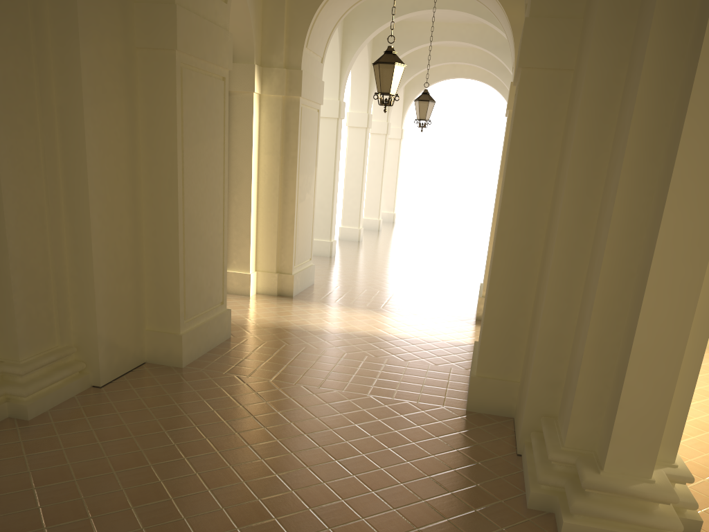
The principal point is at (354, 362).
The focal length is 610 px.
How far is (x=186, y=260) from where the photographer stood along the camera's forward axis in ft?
24.1

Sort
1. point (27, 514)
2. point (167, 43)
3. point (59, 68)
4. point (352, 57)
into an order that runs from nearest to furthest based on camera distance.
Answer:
point (27, 514), point (59, 68), point (167, 43), point (352, 57)

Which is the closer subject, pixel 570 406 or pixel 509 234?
pixel 570 406

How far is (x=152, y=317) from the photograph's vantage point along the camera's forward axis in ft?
24.5

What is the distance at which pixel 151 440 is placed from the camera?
18.5 ft

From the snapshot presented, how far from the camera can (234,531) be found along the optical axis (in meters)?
4.40

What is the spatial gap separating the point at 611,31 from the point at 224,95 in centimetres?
484

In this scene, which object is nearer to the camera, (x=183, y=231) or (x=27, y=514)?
(x=27, y=514)

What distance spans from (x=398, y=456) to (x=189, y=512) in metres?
2.03

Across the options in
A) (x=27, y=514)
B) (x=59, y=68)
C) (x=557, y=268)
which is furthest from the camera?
(x=59, y=68)

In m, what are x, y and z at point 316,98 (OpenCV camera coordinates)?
(-0.73, -5.00, 11.46)

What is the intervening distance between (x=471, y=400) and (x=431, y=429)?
79 centimetres

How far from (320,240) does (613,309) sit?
12.7m

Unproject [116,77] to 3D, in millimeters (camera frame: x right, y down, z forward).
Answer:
(-2456, -2948, 6262)

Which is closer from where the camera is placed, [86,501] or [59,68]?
[86,501]

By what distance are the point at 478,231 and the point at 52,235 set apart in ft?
74.1

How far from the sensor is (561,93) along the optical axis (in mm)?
5816

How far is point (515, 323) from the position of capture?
6560 mm

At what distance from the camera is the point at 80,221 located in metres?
6.19

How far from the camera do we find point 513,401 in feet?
22.2

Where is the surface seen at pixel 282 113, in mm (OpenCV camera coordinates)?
(-1274, -4435, 10781)

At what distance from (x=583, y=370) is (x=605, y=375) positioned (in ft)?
0.56

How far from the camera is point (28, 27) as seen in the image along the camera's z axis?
17.9 ft
